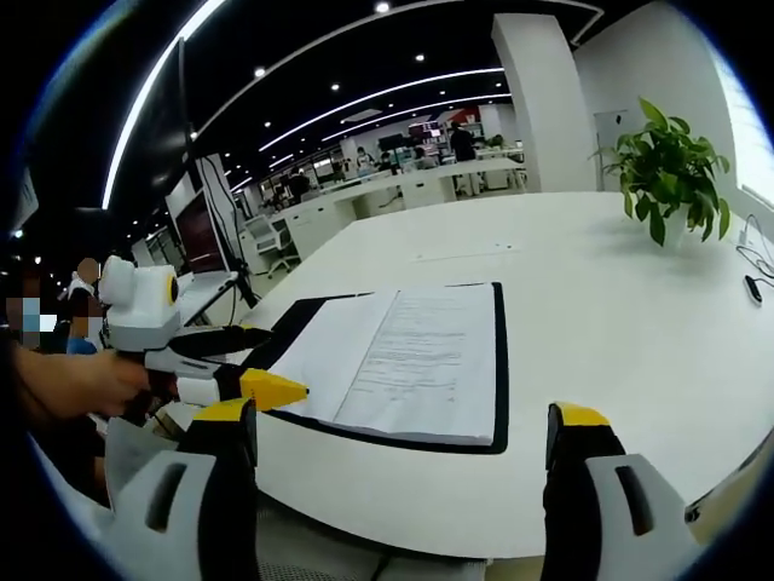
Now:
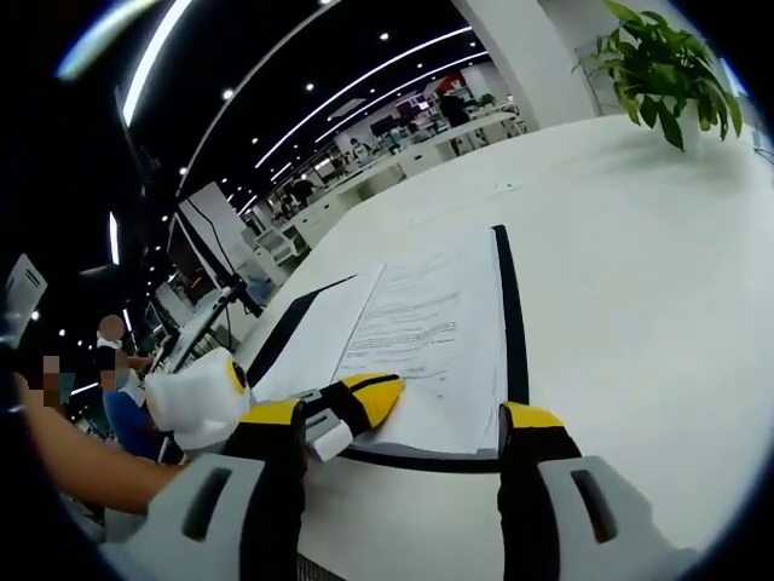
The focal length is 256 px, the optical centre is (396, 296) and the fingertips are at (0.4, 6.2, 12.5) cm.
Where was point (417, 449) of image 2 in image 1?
[433, 433]
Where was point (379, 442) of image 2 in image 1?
[399, 428]
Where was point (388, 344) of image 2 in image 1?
[405, 358]
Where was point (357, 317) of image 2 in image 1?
[374, 332]
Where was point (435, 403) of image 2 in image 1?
[447, 404]
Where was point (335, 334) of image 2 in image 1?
[353, 342]
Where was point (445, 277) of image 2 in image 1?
[452, 317]
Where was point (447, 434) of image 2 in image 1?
[458, 424]
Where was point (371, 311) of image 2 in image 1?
[388, 330]
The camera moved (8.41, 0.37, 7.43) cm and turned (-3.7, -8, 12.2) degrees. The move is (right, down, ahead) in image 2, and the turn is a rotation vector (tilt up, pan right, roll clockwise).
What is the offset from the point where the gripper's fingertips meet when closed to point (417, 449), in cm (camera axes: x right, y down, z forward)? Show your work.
In image 1: (433, 433)
Lens distortion: too large to triangulate
Depth ≈ 15.7 cm
Right of the camera ≈ 1.5 cm
Down from the camera ≈ 10.8 cm
Offset = (right, down, depth) − fingertips = (1.5, 10.8, 15.7) − (0.4, 6.2, 12.5) = (1.1, 4.6, 3.2) cm
Between the fingers? no
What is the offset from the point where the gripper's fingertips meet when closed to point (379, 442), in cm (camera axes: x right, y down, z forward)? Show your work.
In image 1: (399, 428)
Lens distortion: too large to triangulate
Depth ≈ 17.5 cm
Right of the camera ≈ -1.4 cm
Down from the camera ≈ 11.3 cm
Offset = (right, down, depth) − fingertips = (-1.4, 11.3, 17.5) − (0.4, 6.2, 12.5) = (-1.8, 5.1, 5.0) cm
Between the fingers? no
